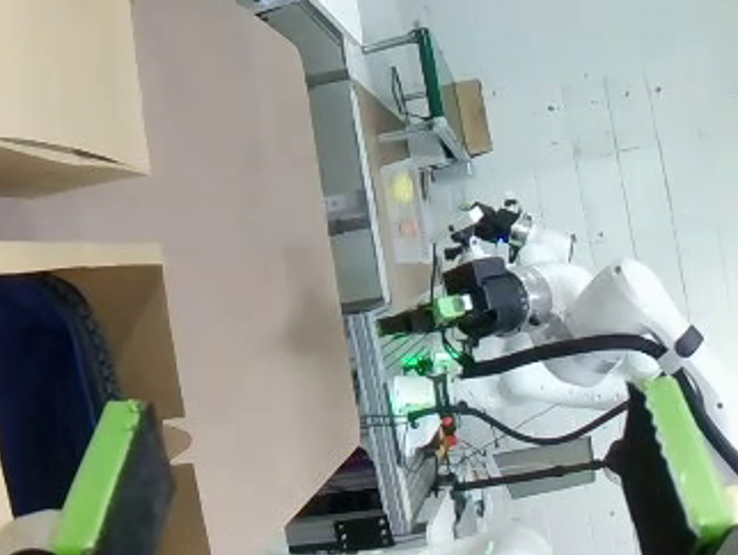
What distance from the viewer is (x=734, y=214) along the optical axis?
309.0 centimetres

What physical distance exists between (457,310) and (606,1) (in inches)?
106.07

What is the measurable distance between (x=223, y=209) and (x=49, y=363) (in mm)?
443

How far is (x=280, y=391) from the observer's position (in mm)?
903

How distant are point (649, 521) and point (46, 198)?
0.47m

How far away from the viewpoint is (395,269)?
2039mm

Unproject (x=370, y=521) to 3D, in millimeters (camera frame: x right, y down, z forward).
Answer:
(2, 655, 2165)

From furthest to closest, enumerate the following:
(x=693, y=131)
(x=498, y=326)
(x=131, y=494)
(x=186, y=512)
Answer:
(x=693, y=131), (x=498, y=326), (x=186, y=512), (x=131, y=494)

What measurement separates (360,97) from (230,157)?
1168 millimetres

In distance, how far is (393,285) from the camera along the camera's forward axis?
2.00 meters

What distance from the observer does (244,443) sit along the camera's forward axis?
78.4 cm

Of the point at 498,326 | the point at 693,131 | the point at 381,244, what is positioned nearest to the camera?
the point at 498,326

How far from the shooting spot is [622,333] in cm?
95.5

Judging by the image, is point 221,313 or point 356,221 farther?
point 356,221

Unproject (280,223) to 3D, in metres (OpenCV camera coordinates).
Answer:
(-0.105, -0.063, 0.986)

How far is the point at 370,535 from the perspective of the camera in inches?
84.72

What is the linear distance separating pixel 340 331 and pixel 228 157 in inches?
15.30

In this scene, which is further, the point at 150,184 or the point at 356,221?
the point at 356,221

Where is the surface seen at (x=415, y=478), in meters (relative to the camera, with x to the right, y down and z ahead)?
(0.124, 0.542, 2.196)

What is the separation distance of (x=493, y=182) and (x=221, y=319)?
2601 millimetres

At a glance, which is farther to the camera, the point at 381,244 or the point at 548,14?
the point at 548,14

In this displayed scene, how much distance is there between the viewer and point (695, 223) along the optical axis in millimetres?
3122

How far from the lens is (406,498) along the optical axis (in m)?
2.09
